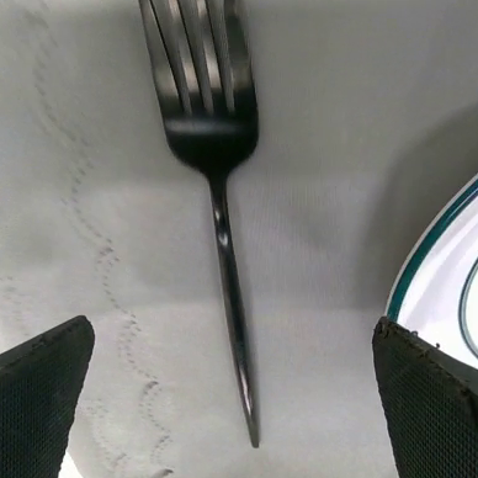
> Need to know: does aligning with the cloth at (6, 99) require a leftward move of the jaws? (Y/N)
Y
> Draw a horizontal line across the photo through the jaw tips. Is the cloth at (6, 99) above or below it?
above
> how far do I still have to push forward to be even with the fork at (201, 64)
about 0.04 meters
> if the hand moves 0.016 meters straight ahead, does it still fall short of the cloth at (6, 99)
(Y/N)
Y
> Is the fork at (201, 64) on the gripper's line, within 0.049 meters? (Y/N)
N
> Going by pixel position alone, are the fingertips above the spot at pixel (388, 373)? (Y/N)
Y
